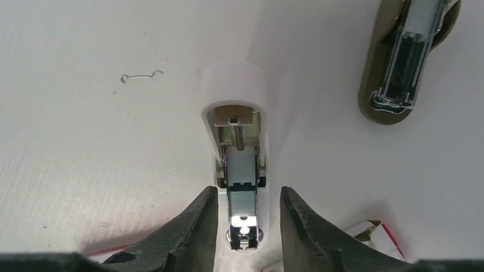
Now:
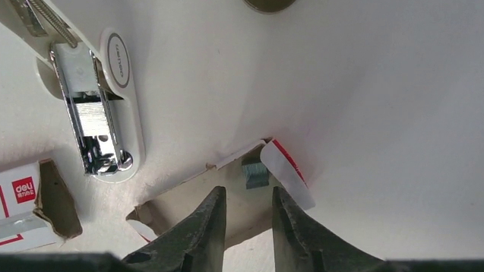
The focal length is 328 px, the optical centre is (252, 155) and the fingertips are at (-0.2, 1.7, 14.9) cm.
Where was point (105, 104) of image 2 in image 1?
[256, 191]
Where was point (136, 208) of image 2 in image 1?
out of view
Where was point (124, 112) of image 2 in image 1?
[264, 196]
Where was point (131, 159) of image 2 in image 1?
[262, 234]
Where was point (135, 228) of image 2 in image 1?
out of view
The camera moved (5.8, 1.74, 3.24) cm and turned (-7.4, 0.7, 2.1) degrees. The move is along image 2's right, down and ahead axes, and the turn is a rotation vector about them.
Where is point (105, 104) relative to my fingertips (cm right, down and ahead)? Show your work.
Same point in image 1: (256, 191)
Lens distortion: small
Corrected for the turn = (256, 191) rotated by (7.4, -0.7, -2.1) degrees = (253, 148)
Parallax in x = 253 - 105 = 148 px
Pixels from centre = 253 - 252 = 1 px
Depth = (focal length × move right - pixels from centre × move ahead) / parallax = (328 × 5.8 - 1 × 3.24) / 148 = (1902.4 - 3.24) / 148 = 1899.16 / 148 = 12.8 cm
Right of the camera = (x - centre x) × depth / focal length = (105 - 252) × 12.8 / 328 = -5.7 cm
Down from the camera = (y - centre y) × depth / focal length = (104 - 155) × 12.8 / 328 = -2.0 cm
Offset = (right, down, depth) - fingertips = (-5.7, -2.0, 12.8) - (-0.2, 1.7, 14.9) = (-5.5, -3.7, -2.1) cm
Between the fingers? no
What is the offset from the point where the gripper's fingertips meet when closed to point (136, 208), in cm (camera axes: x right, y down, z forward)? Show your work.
Same point in image 1: out of view, so can't triangulate
Estimated depth ≈ 15.3 cm
Right of the camera = (x - centre x) × depth / focal length = (136 - 252) × 15.3 / 328 = -5.4 cm
Down from the camera = (y - centre y) × depth / focal length = (208 - 155) × 15.3 / 328 = 2.5 cm
Offset = (right, down, depth) - fingertips = (-5.4, 2.5, 15.3) - (-0.2, 1.7, 14.9) = (-5.2, 0.8, 0.4) cm
Between the fingers? no
